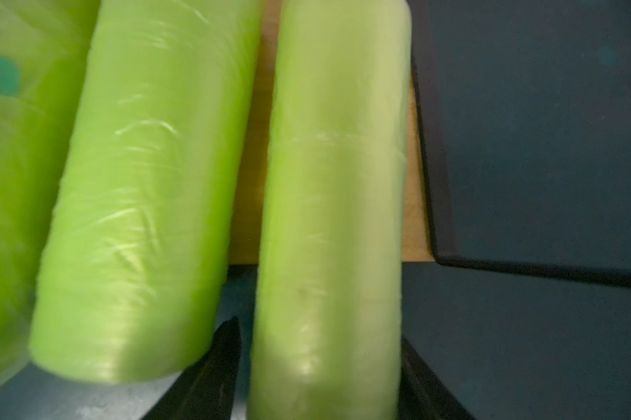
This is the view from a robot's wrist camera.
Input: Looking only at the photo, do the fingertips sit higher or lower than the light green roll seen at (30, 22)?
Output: lower
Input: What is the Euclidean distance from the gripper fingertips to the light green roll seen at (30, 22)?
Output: 13.2 cm
